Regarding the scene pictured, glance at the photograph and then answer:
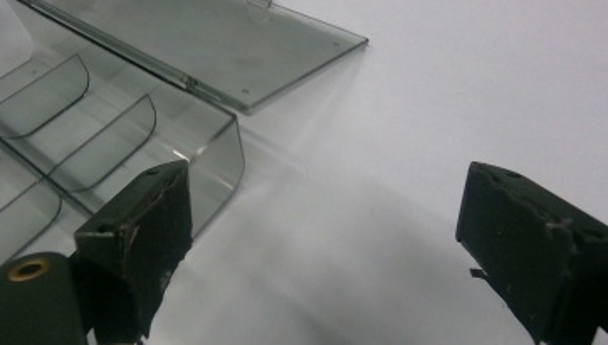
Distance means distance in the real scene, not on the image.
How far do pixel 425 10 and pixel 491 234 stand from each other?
225 millimetres

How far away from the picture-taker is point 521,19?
25.8 centimetres

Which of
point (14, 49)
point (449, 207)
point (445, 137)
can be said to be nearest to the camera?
point (449, 207)

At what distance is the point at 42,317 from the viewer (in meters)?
0.050

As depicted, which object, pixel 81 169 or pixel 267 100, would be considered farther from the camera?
pixel 267 100

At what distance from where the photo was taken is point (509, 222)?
0.259 ft

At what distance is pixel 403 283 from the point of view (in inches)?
6.11

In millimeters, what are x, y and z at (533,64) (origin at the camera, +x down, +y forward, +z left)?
(-67, 231, -142)

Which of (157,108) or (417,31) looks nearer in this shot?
(157,108)

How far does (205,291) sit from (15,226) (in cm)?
9.7

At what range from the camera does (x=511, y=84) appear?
0.221m

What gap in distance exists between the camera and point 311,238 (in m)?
0.165

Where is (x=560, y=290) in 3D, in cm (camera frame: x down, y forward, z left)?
(2.1, 6.7, -4.6)

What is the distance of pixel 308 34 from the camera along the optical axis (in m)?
0.247

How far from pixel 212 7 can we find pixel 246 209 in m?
0.174

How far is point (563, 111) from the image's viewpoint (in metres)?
0.209

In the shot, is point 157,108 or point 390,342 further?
point 157,108

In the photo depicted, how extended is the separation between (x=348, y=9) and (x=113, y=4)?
179 mm

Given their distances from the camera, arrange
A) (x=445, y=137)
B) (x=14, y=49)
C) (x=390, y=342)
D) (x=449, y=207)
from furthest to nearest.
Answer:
(x=14, y=49)
(x=445, y=137)
(x=449, y=207)
(x=390, y=342)

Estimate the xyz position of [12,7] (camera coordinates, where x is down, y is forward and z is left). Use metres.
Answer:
(-0.098, 0.206, 0.173)

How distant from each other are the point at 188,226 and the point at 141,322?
0.027m

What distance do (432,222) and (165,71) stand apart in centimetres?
13.9

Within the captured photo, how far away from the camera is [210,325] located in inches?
5.67
